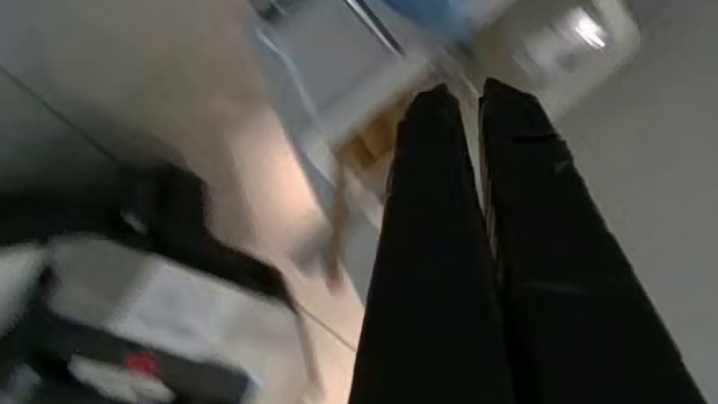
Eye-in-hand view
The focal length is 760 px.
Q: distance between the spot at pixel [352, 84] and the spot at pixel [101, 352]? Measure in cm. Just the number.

52.3

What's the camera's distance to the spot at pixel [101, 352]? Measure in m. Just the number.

0.778

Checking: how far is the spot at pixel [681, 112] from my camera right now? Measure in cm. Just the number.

34.9

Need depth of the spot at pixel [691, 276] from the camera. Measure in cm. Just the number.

30.2

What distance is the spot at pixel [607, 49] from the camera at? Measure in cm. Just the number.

37.3

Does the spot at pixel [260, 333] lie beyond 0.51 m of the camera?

Yes.

